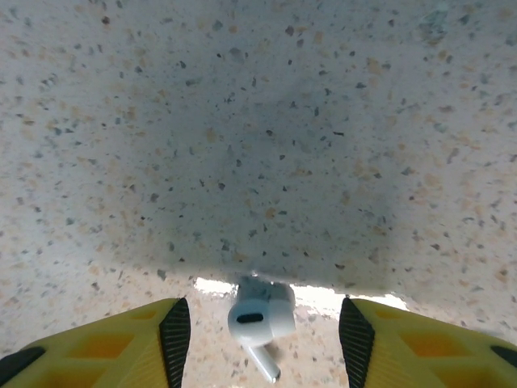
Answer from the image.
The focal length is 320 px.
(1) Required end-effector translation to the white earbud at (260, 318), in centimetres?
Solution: 0.1 cm left, 1.1 cm down, 0.9 cm forward
